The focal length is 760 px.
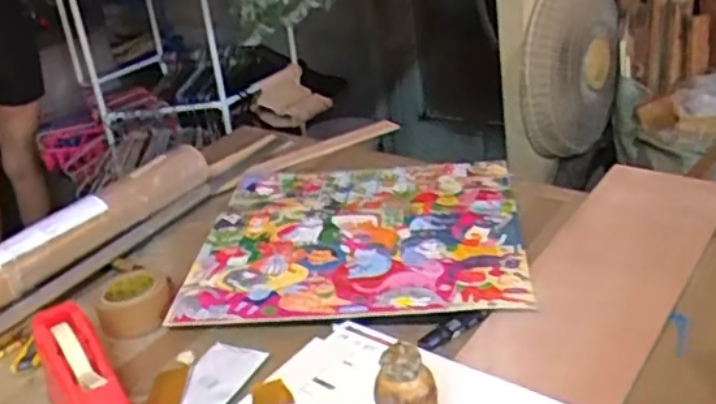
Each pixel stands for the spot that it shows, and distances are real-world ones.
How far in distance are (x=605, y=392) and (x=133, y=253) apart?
78.2 centimetres

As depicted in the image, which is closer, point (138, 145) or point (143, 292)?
point (143, 292)

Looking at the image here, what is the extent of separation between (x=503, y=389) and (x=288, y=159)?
761mm

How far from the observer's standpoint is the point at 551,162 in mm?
1928

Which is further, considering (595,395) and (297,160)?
(297,160)

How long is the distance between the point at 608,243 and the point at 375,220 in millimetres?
366

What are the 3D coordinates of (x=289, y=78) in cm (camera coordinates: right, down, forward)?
(-22.2, -39.9, 246.7)

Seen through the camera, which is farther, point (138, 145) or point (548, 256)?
point (138, 145)

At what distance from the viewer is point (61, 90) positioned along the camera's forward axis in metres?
2.64

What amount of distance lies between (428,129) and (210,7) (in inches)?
34.93

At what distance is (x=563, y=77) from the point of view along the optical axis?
1675 mm

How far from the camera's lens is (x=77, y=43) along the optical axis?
249.2cm

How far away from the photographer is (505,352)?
93.2cm

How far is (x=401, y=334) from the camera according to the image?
3.359 ft

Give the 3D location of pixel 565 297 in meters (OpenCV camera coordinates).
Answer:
(0.279, 0.129, 1.022)

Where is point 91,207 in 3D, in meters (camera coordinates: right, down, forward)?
(-0.444, 0.010, 1.268)

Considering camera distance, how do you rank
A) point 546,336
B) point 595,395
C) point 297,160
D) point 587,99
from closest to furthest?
1. point 595,395
2. point 546,336
3. point 297,160
4. point 587,99

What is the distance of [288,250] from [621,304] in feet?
1.65

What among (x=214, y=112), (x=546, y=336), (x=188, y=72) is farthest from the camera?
(x=188, y=72)

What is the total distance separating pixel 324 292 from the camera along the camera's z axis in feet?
3.50

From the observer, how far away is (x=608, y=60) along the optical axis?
5.742ft

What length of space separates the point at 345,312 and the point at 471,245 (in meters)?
0.24

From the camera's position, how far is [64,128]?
2449mm
